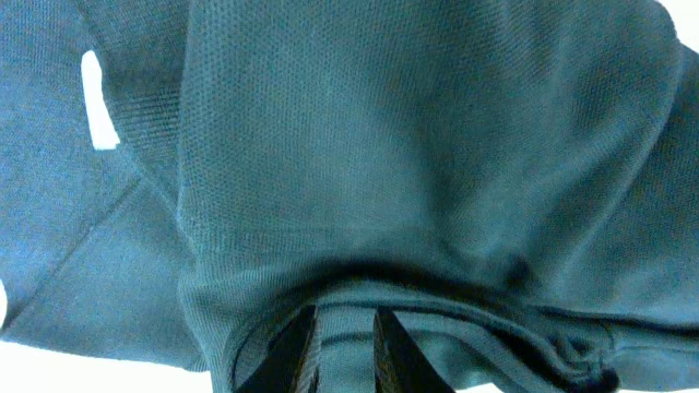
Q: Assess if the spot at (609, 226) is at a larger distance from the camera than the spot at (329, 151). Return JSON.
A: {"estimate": true}
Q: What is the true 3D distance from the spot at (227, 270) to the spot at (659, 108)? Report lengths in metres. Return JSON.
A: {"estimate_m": 0.139}
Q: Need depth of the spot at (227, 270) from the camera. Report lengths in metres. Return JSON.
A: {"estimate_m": 0.104}
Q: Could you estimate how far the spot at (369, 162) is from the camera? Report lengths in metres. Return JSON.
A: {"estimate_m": 0.103}
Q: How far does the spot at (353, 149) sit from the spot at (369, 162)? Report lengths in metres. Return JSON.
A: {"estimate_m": 0.007}
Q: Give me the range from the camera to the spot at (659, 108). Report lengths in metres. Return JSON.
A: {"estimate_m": 0.107}
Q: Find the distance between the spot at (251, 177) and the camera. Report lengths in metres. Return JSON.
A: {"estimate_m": 0.097}
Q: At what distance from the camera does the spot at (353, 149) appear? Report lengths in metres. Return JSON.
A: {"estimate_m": 0.100}
